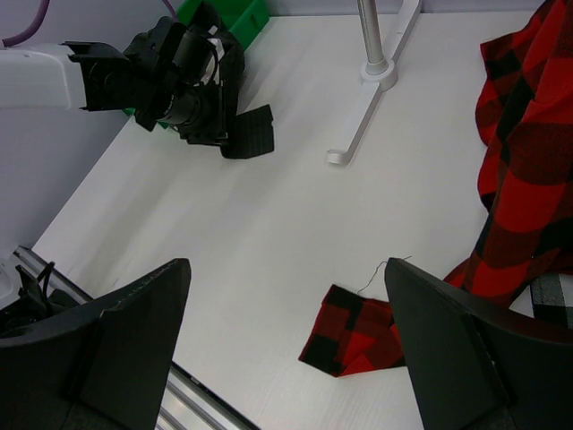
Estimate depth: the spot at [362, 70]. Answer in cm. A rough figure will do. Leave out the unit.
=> 57
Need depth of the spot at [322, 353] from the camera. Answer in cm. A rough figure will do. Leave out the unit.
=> 41
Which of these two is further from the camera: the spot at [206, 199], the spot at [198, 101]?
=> spot at [206, 199]
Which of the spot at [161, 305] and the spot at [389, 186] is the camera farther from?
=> spot at [389, 186]
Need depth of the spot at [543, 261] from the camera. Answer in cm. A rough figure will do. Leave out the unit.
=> 26
